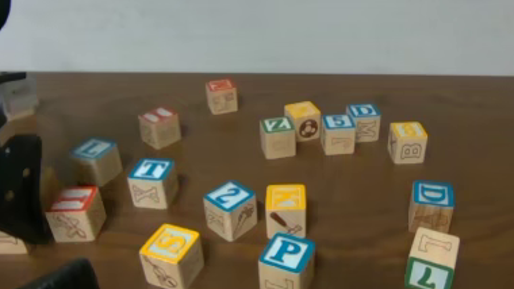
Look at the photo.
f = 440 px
(1) which way would the yellow-faced cube near column 406, row 141 have to go, left or right, to be in the middle of the frame horizontally?
Solution: left
(2) Can you tell me if the patterned cube near column 229, row 201 is narrow enough for a gripper that opens to 20 millimetres?
Solution: no
(3) Does the yellow-faced cube near column 406, row 141 measure more than 70 millimetres in width?
Solution: no
